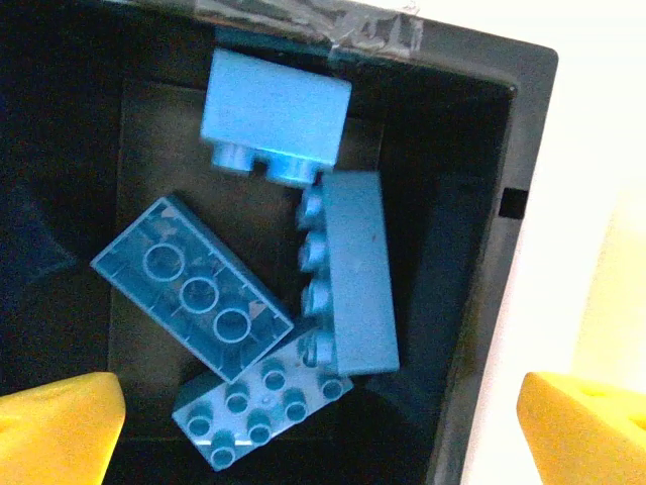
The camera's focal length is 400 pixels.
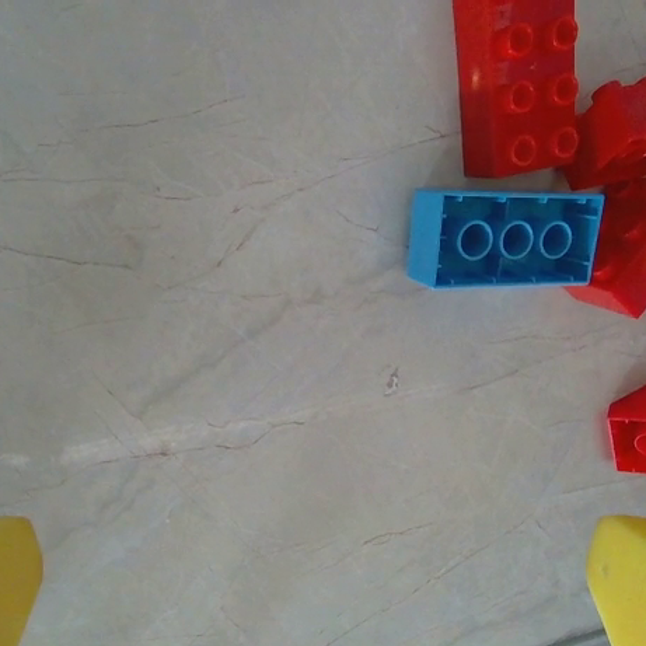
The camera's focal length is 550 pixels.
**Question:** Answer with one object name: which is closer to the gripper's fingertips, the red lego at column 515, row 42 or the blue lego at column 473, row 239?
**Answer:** blue lego

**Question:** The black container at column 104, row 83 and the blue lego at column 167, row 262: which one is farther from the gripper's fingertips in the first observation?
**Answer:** black container

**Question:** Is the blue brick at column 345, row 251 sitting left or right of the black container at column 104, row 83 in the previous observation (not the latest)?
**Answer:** right

